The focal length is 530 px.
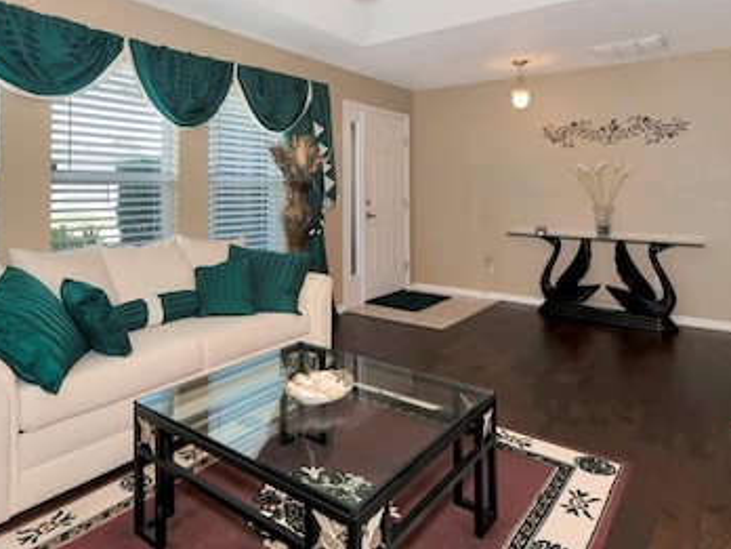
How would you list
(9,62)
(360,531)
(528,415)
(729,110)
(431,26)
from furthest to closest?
1. (729,110)
2. (431,26)
3. (528,415)
4. (9,62)
5. (360,531)

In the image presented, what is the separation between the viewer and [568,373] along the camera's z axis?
12.9 feet

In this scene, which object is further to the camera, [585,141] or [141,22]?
[585,141]

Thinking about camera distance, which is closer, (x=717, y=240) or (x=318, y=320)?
(x=318, y=320)

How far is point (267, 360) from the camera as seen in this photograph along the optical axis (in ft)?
8.18

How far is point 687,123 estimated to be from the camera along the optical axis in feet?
17.6

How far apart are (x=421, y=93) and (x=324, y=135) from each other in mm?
2198

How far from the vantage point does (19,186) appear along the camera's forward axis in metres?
2.68

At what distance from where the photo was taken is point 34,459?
1.90 metres

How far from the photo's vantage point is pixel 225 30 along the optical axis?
3836mm

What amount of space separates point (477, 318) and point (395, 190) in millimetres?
1840

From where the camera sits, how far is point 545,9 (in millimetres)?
3842

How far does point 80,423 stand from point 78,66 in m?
2.02

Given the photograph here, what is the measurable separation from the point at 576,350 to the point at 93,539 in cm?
367

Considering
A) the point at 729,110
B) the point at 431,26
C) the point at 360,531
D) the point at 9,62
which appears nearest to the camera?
the point at 360,531

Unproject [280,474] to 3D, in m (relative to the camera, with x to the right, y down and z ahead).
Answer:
(-0.25, 0.55, 1.51)

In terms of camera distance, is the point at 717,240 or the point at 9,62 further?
the point at 717,240

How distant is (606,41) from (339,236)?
9.38ft

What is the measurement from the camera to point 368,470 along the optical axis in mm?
1635

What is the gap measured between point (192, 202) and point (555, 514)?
289cm

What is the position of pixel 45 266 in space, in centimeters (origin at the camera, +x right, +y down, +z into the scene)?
(-163, -4, 246)

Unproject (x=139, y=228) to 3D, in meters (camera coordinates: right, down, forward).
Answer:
(-1.60, -0.33, 3.49)

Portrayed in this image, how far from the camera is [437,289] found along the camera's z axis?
6.73 metres
